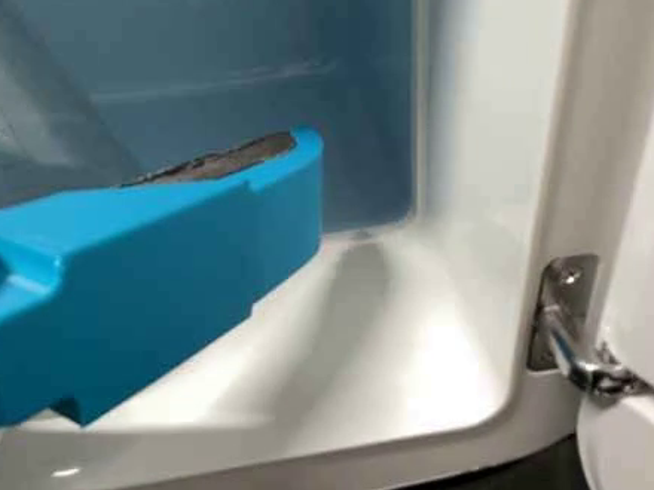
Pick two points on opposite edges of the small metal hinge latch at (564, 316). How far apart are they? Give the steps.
True size ~ 2.8 cm
Opposite edges: (547, 267), (593, 395)
Size in pixels = sqrt((593 - 547)**2 + (395 - 267)**2) = 136 px
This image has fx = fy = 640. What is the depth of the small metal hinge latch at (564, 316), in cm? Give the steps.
Distance = focal length * true size / size in pixels = 640 * 2.8 / 136 = 13.2 cm
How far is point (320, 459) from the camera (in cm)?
16.5
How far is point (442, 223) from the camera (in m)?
0.20
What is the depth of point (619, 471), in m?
0.15
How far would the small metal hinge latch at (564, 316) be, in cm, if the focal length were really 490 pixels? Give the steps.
Distance = focal length * true size / size in pixels = 490 * 2.8 / 136 = 10.1 cm
